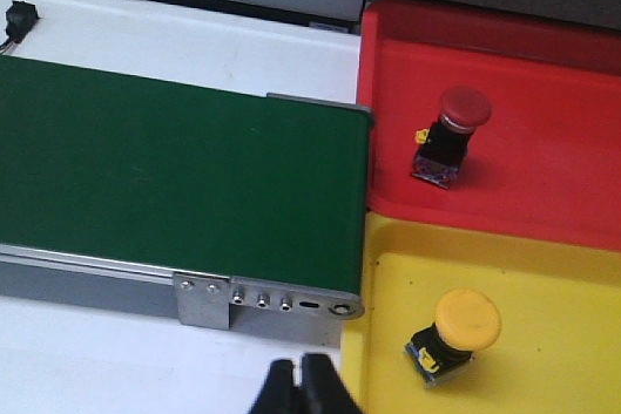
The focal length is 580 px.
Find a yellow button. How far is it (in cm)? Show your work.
Pixel: (467, 319)
Edge pixels: (434, 319), (500, 319)
Span in pixels = 500 - 434 = 66 px
True span ≈ 3.7 cm
Depth = focal length × true span / span in pixels = 580 × 3.7 / 66 = 32.5 cm
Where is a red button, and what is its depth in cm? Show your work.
Pixel: (467, 106)
Edge pixels: (441, 106), (491, 106)
Span in pixels = 491 - 441 = 50 px
True span ≈ 3.6 cm
Depth = focal length × true span / span in pixels = 580 × 3.6 / 50 = 41.8 cm
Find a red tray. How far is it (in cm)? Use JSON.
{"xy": [572, 158], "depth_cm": 50.1}
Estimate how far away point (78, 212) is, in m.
0.348
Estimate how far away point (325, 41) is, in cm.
55.6
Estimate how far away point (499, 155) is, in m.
0.496
